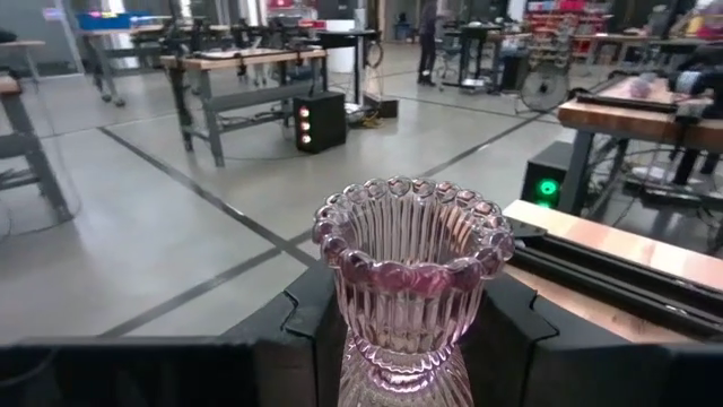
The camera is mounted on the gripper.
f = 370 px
Weighing point (420, 70) against point (340, 110) for camera distance, the nearer is point (340, 110).
Point (115, 18) appears at a camera distance of 4.31 m.
Point (146, 145) appears at a camera distance of 3.54 m.
From the viewpoint of this photo, point (159, 294) is 1.70 m away.
Seen from the camera, point (672, 209) lies at a depth of 1.79 m.
Point (411, 57) is at a depth of 5.82 m.
Taking depth into account, point (340, 110) and point (159, 294) are 2.24 m apart.
